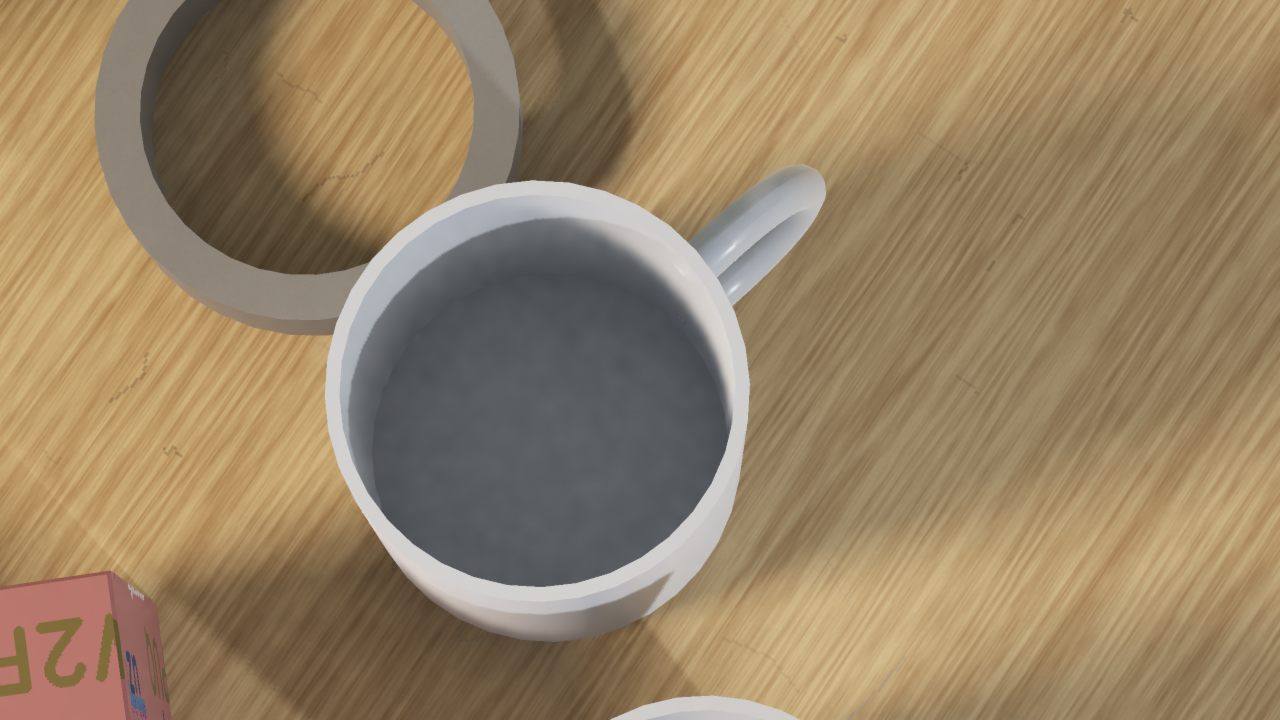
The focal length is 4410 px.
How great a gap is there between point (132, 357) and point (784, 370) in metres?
0.15

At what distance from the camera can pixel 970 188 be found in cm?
102.2

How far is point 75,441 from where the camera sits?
1014 millimetres

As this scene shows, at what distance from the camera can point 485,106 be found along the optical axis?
1000mm

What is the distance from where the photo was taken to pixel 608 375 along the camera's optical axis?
3.320ft

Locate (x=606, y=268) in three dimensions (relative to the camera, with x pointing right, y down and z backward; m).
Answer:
(-0.008, -0.021, -0.994)

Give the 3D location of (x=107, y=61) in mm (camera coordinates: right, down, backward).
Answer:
(-121, -68, -1002)

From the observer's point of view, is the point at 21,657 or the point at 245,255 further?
the point at 245,255

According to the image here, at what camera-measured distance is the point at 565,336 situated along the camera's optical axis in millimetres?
1013

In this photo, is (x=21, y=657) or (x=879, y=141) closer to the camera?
(x=21, y=657)

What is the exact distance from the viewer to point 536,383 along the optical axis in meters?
1.01

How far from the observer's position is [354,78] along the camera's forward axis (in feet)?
3.37

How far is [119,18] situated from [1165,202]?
0.802 feet

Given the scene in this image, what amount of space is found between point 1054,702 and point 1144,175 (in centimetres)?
12.4

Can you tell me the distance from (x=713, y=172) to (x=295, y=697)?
0.508ft

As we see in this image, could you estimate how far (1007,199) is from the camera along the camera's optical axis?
3.350 ft

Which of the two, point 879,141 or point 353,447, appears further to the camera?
point 879,141
